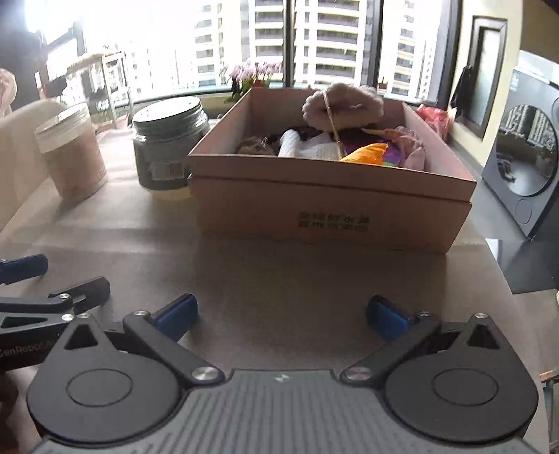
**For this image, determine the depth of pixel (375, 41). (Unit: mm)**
about 1539mm

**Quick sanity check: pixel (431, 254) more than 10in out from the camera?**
no

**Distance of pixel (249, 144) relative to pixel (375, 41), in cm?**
about 208.0cm

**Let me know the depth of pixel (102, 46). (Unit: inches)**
about 52.4in

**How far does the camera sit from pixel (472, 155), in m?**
about 1.497m

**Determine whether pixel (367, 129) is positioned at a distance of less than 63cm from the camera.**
yes

